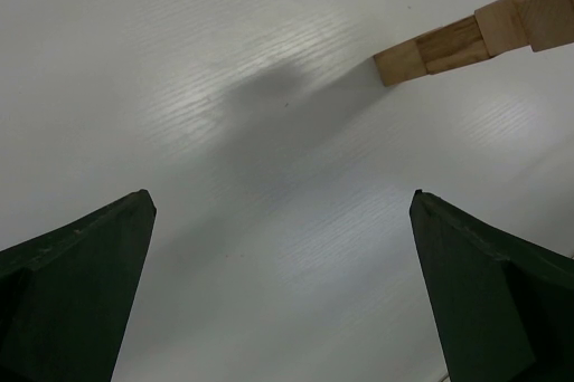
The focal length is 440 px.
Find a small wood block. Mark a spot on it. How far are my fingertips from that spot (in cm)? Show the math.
Where the fingertips would meet: pixel (279, 202), depth ≈ 14.9 cm
Small wood block: pixel (455, 46), depth ≈ 29.0 cm
Forward = object depth − fingertip depth = 29.0 − 14.9 = 14.1 cm
Right of the fingertips ≈ 11.0 cm
Down from the fingertips ≈ -8.6 cm
Distance = √(forward² + right² + down²) = √(14.1² + 11.0² + (-8.6)²) = 19.8 cm
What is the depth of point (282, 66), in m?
0.344
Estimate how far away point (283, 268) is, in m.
0.340
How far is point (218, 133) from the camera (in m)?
0.324
